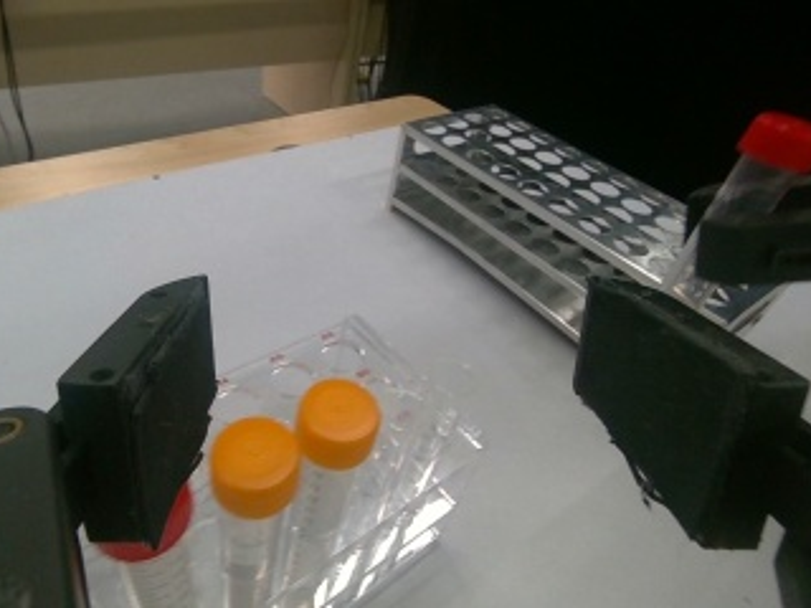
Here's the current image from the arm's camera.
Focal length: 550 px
Shove the red cap at [789, 143] away from the orange cap at [254, 449]: does it go left or right in this picture? Format: JSON
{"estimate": "right"}

If the image were rotated 180 degrees in its own plane, which side of the red cap at [789, 143] would the orange cap at [254, 449] be on, right or left? Format: JSON
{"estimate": "right"}

